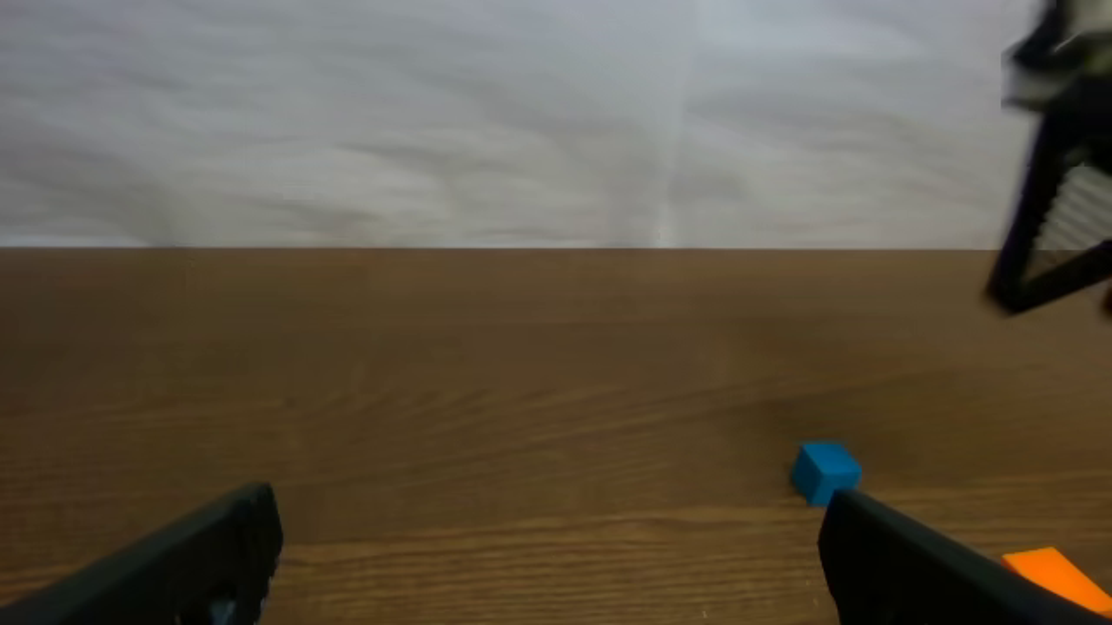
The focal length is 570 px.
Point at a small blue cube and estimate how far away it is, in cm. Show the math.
Position in the image: (827, 469)
Edges: (798, 488), (846, 451)
Apparent size = sqrt((846 - 798)**2 + (488 - 451)**2) = 61 px
Actual size ~ 3.7 cm
Depth = focal length * actual size / apparent size = 570 * 3.7 / 61 = 34.6 cm
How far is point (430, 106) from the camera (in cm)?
56.3
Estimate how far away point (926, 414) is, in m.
0.42
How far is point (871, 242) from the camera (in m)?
0.72
